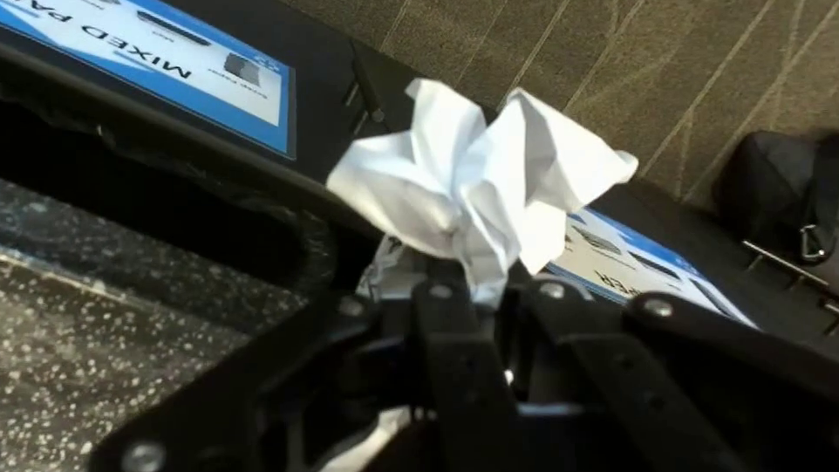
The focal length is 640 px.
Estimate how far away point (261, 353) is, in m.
0.105
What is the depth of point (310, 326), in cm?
11.4
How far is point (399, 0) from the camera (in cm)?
100.5
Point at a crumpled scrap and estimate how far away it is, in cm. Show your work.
Location: (472, 180)
Endpoints: (422, 252), (537, 98)
Span in pixels = sqrt((537 - 422)^2 + (252 - 98)^2) = 192 px
Actual span: about 4.5 cm
Distance = focal length * actual span / span in pixels = 640 * 4.5 / 192 = 15.0 cm
